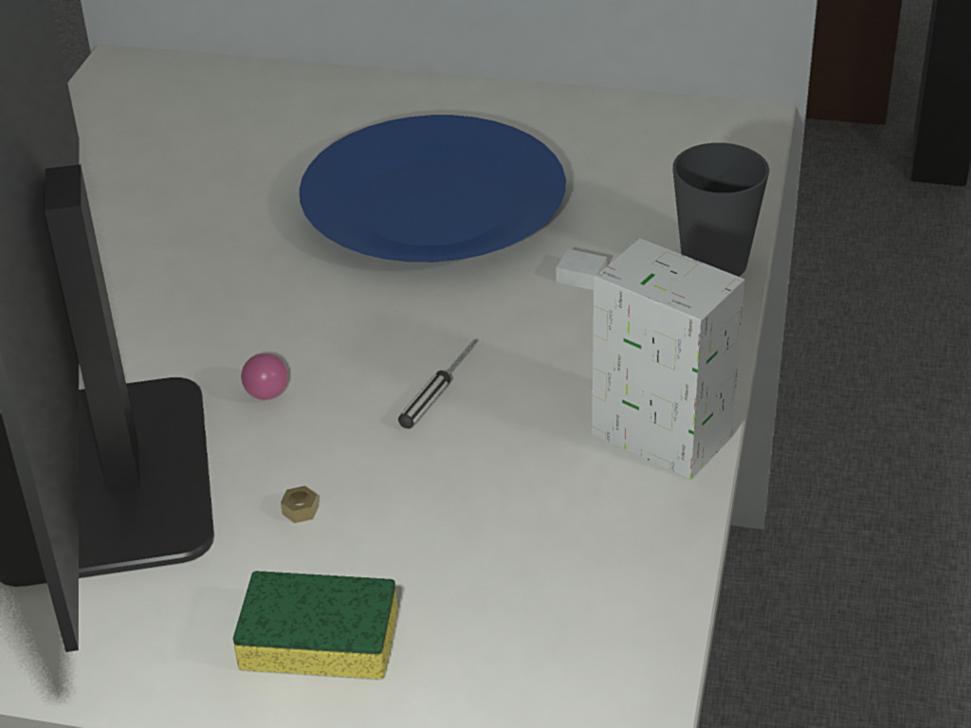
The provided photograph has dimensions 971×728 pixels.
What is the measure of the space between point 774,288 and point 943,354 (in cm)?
59.8

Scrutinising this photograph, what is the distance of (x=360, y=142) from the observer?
5.793 feet

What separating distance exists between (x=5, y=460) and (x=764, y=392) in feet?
3.233

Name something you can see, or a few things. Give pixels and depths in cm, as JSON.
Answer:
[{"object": "plate", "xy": [432, 188], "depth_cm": 172.5}, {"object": "sponge", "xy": [316, 625], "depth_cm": 124.1}]

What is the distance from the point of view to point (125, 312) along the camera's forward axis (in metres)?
1.588

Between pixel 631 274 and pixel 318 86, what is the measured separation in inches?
26.31

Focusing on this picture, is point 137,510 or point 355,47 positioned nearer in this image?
point 137,510

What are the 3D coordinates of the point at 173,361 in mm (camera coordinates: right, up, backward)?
(-274, 2, -1530)

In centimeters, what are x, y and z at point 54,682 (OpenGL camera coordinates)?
(-30.8, -22.7, -125.0)

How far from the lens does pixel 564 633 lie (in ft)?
4.172

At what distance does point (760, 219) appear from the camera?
167.3cm

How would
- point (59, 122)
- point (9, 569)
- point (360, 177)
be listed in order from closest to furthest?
point (9, 569)
point (59, 122)
point (360, 177)

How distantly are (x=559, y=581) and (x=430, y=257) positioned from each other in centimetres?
41.0

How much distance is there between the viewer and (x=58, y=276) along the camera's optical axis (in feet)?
4.131

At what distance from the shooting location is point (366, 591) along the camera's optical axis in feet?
4.147

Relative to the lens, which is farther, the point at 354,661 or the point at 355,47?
the point at 355,47

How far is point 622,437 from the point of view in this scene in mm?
1418

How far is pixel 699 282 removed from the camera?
1.329 metres
